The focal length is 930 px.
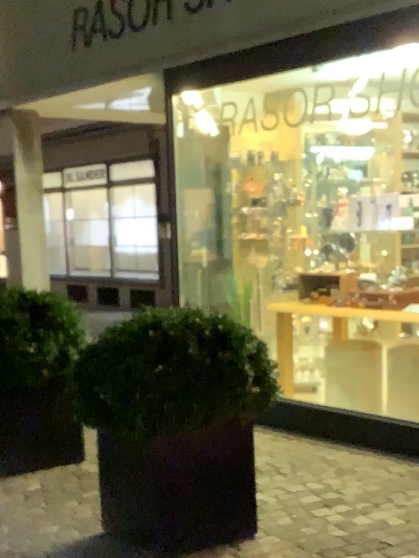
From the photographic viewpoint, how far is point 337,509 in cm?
408

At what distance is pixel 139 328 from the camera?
367 cm

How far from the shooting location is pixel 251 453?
4926 millimetres

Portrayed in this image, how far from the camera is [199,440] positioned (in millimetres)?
3650
